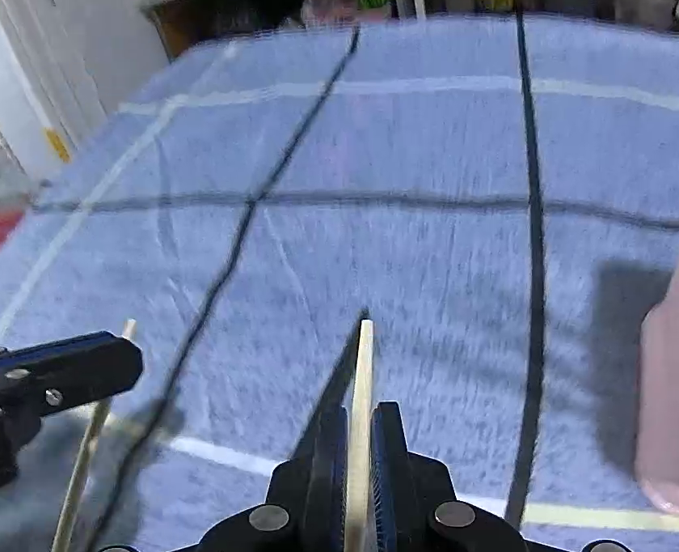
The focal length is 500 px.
Operator: What depth would a depth sensor at the camera report for the spot at column 497, row 524?
A) 47 mm B) 73 mm
Robot: B
Operator: Tell me which of the spot at column 533, row 177 and the spot at column 400, row 384 sits nearer to the lens.
A) the spot at column 400, row 384 B) the spot at column 533, row 177
Robot: A
Operator: So is the spot at column 145, row 454 further from the camera than 80 mm, would you say?
A) Yes B) No
Robot: A
